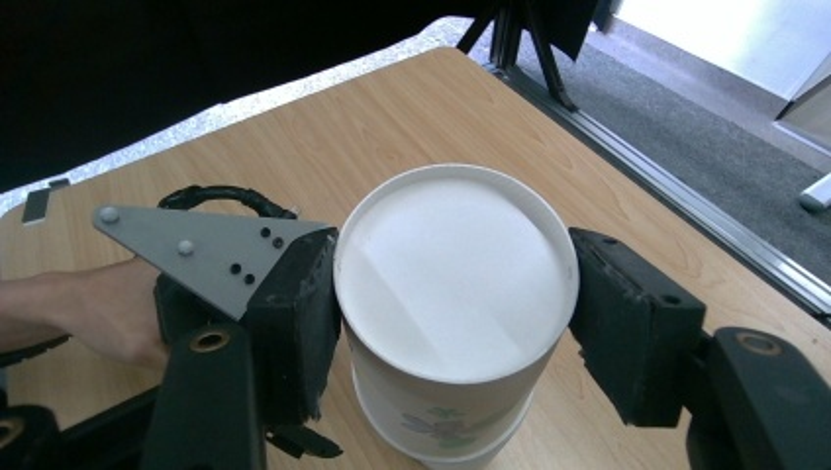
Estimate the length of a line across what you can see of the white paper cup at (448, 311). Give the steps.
True size ~ 4.7 cm
Opposite edges: (335, 259), (547, 357)
Apparent size = sqrt((547 - 335)**2 + (357 - 259)**2) = 234 px
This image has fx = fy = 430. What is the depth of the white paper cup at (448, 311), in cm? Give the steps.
Distance from the camera = focal length * true size / apparent size = 430 * 4.7 / 234 = 8.6 cm
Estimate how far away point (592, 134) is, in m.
1.40
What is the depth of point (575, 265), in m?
0.09
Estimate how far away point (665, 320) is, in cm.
6.9
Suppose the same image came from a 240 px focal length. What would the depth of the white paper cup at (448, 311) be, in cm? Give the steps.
Distance from the camera = focal length * true size / apparent size = 240 * 4.7 / 234 = 4.8 cm
